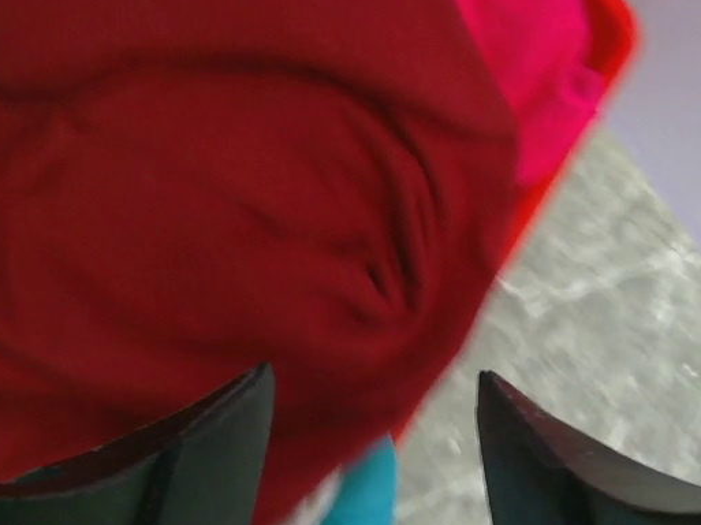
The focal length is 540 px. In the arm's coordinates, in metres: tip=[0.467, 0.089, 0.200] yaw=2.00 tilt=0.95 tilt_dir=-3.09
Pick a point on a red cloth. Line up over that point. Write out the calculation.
Red cloth: at (222, 179)
Where the gripper would land: (293, 355)
Error right in the image ~ -0.031 m
Error up in the image ~ 0.065 m
Image right, in the arm's axes = (cos(yaw), sin(yaw)) = (cos(2.00), sin(2.00)) = (-0.416, 0.909)
Image up, in the arm's axes = (-sin(yaw), cos(yaw)) = (-0.909, -0.416)
Move = error right * image right + error up * image up = -0.031 * (-0.416, 0.909) + 0.065 * (-0.909, -0.416) = (-0.046, -0.055) m
Goal = tip + move = (0.467, 0.089) + (-0.046, -0.055) = (0.421, 0.034) m
Length of the move = sqrt((-0.046)**2 + (-0.055)**2) = 0.072 m
Lined up before moving (within 0.02 m)? 0.072 >= 0.02, so no
